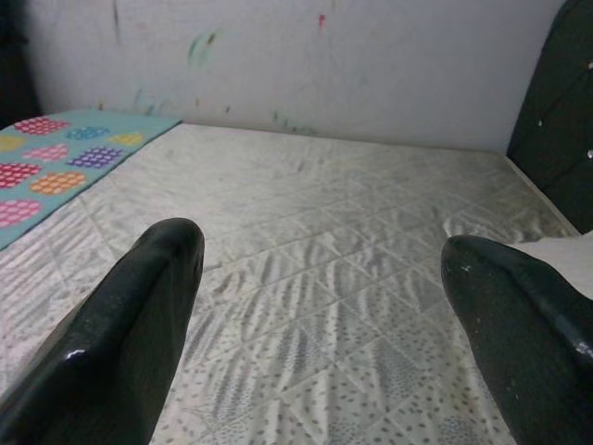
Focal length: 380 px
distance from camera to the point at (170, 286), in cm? 7.8 centimeters.
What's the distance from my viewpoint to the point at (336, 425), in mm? 481 millimeters.
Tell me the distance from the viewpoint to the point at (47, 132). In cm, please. 129.2 centimeters.
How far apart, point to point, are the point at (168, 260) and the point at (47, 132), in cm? 150.5 centimeters.
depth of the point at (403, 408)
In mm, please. 507 millimeters.
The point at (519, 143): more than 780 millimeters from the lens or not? Yes.
